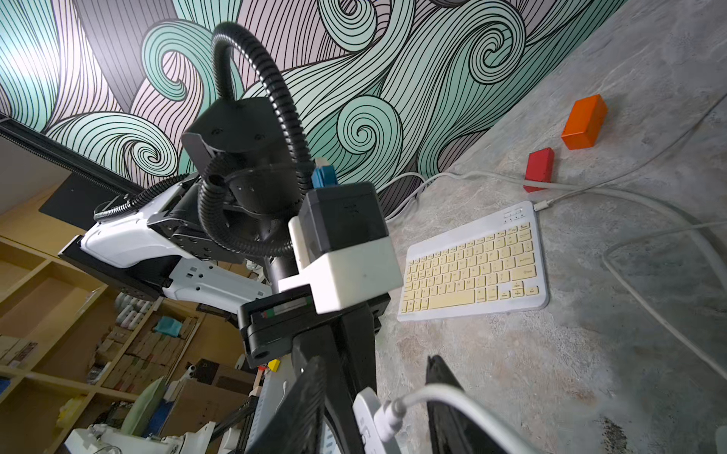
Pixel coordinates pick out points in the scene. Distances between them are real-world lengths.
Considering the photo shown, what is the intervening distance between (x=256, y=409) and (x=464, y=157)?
80.7cm

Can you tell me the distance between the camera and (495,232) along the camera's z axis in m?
0.378

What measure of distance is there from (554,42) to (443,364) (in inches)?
25.44

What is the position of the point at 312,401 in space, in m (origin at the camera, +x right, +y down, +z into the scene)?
(-0.018, 0.051, 0.079)

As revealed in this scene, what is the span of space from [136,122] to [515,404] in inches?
33.57

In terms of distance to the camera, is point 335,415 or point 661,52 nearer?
point 335,415

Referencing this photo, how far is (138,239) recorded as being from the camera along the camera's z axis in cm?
25.5

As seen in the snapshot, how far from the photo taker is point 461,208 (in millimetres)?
464

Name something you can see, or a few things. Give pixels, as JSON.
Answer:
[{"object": "white plug", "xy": [380, 419]}]

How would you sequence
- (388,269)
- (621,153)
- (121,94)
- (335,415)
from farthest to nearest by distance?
(121,94), (621,153), (335,415), (388,269)

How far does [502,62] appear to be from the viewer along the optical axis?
51.6 centimetres

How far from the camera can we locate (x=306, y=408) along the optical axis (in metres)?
0.074

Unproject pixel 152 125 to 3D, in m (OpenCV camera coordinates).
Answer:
(-0.504, -0.214, 0.589)

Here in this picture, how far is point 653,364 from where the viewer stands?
20.3 centimetres

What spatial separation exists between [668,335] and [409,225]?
40.2cm

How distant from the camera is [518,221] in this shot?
1.168ft

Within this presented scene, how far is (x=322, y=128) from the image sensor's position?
1.913ft

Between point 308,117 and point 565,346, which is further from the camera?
point 308,117
